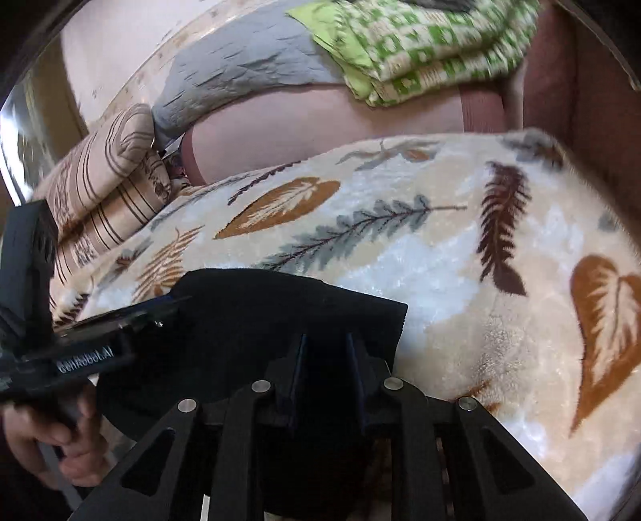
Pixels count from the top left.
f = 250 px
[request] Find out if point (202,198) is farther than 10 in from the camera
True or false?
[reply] True.
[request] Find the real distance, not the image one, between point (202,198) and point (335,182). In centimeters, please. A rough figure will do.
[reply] About 28 cm.
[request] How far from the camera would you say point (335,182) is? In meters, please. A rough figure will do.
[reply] About 0.30 m.
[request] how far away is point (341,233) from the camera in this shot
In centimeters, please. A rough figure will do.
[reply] About 21 cm.
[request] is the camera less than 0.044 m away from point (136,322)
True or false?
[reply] False.
